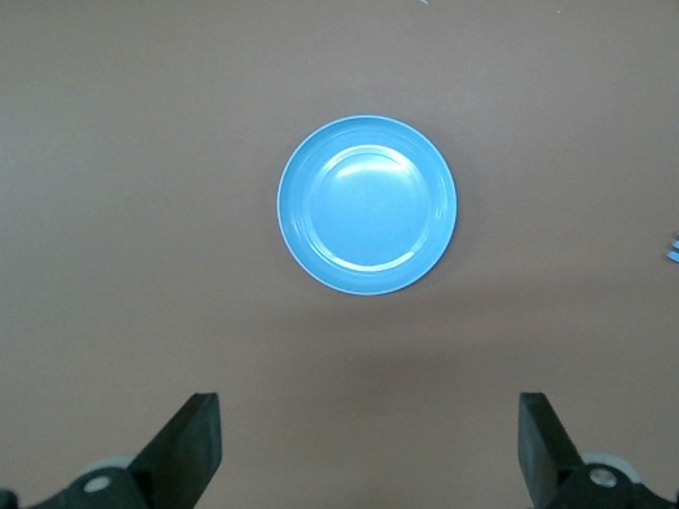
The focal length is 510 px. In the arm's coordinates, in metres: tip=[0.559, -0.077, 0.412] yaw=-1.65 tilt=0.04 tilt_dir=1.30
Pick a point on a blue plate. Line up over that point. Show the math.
Blue plate: at (368, 204)
Where the gripper would land: (408, 237)
Gap right in the picture: about -0.044 m
Gap up in the picture: about 0.038 m
Picture right, in the arm's axes = (cos(yaw), sin(yaw)) = (cos(-1.65), sin(-1.65)) = (-0.079, -0.997)
Picture up, in the arm's axes = (-sin(yaw), cos(yaw)) = (0.997, -0.079)
Move = gap right * picture right + gap up * picture up = -0.044 * (-0.079, -0.997) + 0.038 * (0.997, -0.079) = (0.041, 0.041) m
Goal = tip + move = (0.559, -0.077) + (0.041, 0.041) = (0.600, -0.036) m
Length of the move = sqrt(0.041^2 + 0.041^2) = 0.058 m
Lined up already (within 0.02 m)? 0.058 >= 0.02, so no
